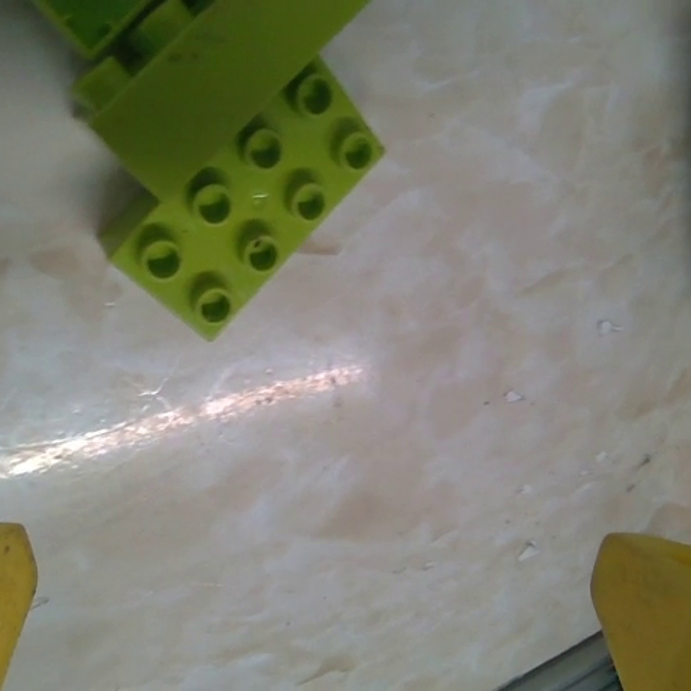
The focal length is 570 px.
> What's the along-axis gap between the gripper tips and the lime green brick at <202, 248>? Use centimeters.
5.4 cm
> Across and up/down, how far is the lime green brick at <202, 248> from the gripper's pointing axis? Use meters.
0.025 m to the left, 0.037 m up
